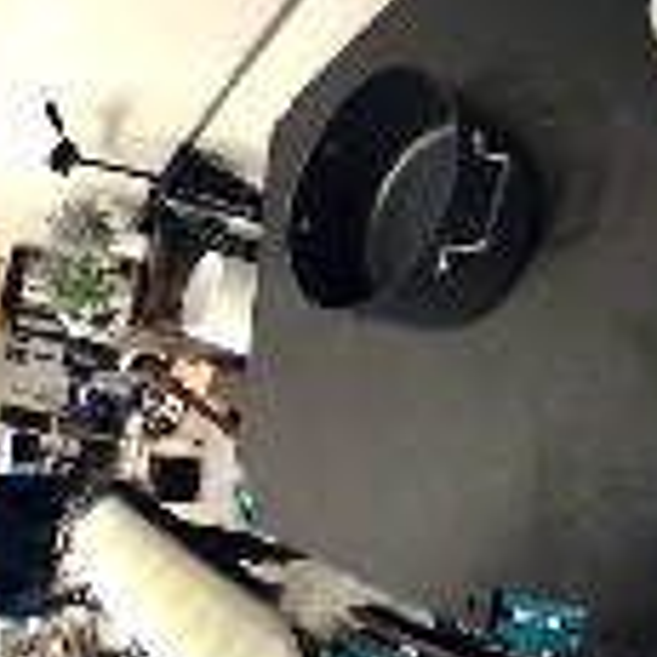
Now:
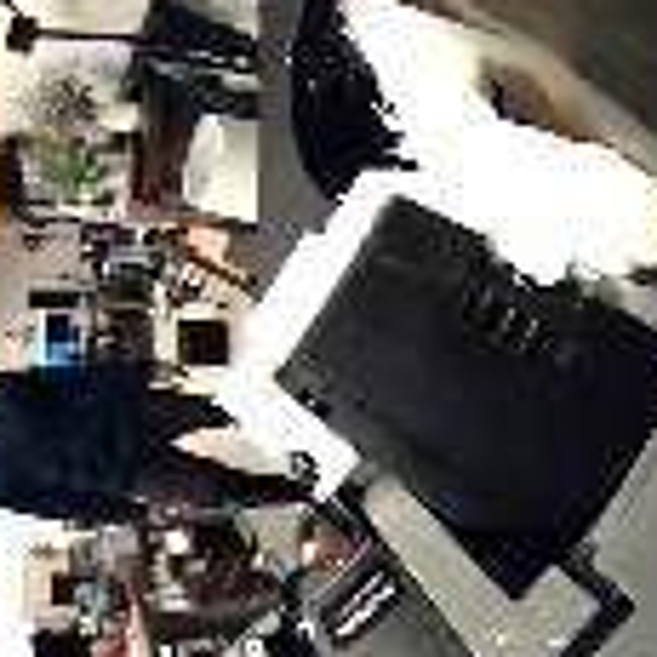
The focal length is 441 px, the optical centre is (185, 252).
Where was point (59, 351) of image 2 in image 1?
[22, 469]
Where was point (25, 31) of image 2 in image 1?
[67, 155]
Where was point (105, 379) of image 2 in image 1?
[78, 490]
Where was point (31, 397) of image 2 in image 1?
[3, 494]
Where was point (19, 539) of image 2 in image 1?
out of view
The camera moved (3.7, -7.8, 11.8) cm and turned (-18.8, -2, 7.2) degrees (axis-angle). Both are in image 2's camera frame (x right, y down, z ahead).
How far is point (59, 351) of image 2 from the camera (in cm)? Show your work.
In image 1: (22, 469)
Lens distortion: too large to triangulate
Depth by eye ≈ 524.5 cm
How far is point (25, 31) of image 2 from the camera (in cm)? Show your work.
In image 1: (67, 155)
Lens distortion: too large to triangulate
Depth by eye ≈ 96.1 cm
